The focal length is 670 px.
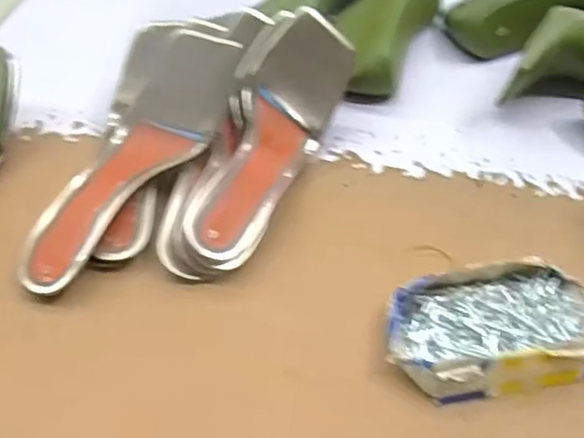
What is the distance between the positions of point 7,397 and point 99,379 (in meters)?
0.056

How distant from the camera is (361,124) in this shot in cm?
58.9

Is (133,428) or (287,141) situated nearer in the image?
(133,428)

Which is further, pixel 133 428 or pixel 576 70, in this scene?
pixel 576 70

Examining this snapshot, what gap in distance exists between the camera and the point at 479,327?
0.427 meters

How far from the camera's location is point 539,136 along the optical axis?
0.569 m

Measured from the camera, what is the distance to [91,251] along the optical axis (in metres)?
0.469

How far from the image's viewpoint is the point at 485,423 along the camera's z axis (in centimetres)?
39.2

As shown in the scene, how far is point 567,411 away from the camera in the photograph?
396 millimetres

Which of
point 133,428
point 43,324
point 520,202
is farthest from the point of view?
point 520,202

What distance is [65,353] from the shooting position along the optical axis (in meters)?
0.441

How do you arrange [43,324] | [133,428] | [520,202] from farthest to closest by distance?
1. [520,202]
2. [43,324]
3. [133,428]

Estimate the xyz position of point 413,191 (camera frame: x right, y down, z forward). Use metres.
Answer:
(0.097, -0.022, 0.531)

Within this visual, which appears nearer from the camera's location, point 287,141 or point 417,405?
point 417,405

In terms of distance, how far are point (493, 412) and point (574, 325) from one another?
0.078 m

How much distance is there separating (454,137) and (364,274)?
17.2cm

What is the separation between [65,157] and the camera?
0.580 metres

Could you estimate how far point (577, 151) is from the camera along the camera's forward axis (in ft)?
1.817

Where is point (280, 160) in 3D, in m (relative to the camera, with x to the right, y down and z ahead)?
(-0.009, -0.047, 0.535)

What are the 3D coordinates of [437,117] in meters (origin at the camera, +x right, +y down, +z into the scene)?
(0.130, -0.090, 0.591)

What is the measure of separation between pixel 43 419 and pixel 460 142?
38.5cm

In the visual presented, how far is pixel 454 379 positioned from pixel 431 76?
1.111 ft

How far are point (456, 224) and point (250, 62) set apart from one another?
0.210 metres
